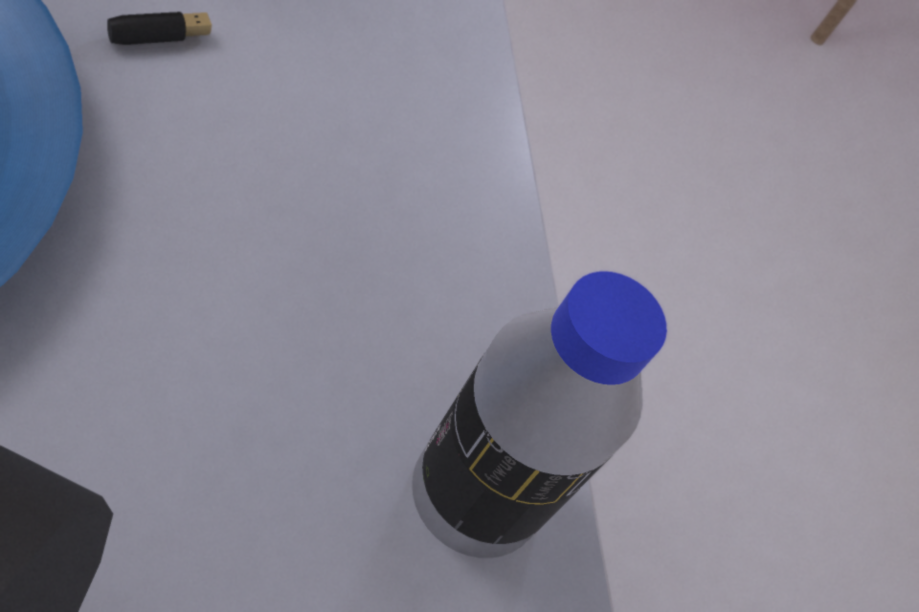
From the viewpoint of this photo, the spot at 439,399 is 41 cm away.
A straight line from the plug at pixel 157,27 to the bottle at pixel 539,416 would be 27 cm long.
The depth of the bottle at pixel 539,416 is 30 cm.
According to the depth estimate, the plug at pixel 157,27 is 45 cm from the camera.
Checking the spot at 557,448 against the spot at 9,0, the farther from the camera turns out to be the spot at 9,0.
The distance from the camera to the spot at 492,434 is 31 cm.
